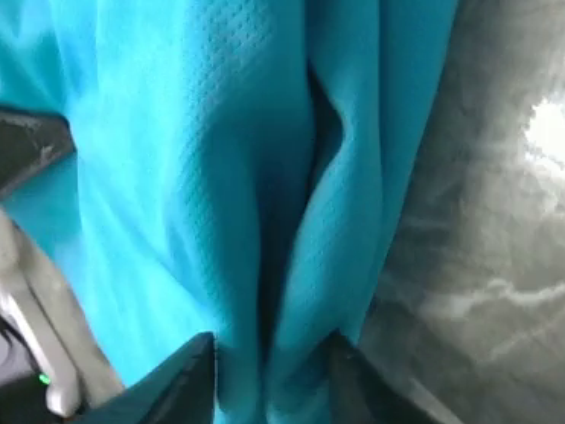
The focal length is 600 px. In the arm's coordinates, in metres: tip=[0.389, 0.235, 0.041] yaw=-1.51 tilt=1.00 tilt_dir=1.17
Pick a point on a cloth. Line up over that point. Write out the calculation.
Cloth: at (238, 60)
Spot straight below the gripper: (271, 346)
Offset right in the image ≈ 0.012 m (measured in the arm's xy plane; from this camera angle, the point appears left of the landing spot)
Offset up in the image ≈ 0.070 m
Image right, in the arm's axes = (cos(yaw), sin(yaw)) = (cos(-1.51), sin(-1.51)) = (0.061, -0.998)
Image up, in the arm's axes = (-sin(yaw), cos(yaw)) = (0.998, 0.061)
Move = offset right × image right + offset up × image up = 0.012 × (0.061, -0.998) + 0.070 × (0.998, 0.061) = (0.071, -0.008) m
New position = tip + move = (0.389, 0.235) + (0.071, -0.008) = (0.460, 0.227) m
Distance to move = √(0.071² + (-0.008)²) = 0.071 m
Lined up to begin with (within 0.02 m)? 0.071 ≥ 0.02, so no
